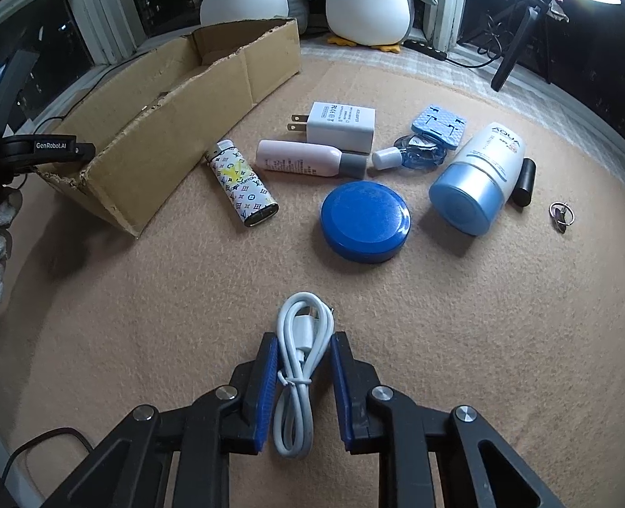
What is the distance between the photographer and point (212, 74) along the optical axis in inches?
5.99

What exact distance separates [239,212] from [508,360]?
176 mm

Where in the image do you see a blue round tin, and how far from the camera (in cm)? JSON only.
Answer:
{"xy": [365, 223], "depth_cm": 14.3}

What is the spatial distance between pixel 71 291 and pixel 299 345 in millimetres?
177

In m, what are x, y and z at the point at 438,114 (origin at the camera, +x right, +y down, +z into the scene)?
(0.107, -0.119, 0.196)

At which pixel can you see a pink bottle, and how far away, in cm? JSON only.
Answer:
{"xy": [302, 159], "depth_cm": 16.7}

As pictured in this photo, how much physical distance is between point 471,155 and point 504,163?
1.08 inches

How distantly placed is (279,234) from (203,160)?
96 mm

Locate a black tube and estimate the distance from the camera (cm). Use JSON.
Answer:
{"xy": [525, 181], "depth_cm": 15.8}

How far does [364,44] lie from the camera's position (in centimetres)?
30.9

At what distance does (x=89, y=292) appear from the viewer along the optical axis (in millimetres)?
145

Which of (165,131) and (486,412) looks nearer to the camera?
(486,412)

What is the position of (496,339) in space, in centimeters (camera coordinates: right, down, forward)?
(10.2, 4.5, 12.2)

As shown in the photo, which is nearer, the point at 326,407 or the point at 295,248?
the point at 326,407

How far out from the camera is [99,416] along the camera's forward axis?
10.5cm

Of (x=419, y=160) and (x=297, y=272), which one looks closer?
(x=297, y=272)

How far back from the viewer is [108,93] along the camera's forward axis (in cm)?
20.3

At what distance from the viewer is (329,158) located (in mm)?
165

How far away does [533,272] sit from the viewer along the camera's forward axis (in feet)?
0.458

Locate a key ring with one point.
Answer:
(561, 217)

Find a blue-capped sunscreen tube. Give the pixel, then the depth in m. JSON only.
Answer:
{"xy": [476, 178], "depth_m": 0.139}

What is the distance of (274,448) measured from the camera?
0.339 ft

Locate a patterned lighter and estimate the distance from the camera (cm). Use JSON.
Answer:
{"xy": [241, 184], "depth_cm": 16.5}
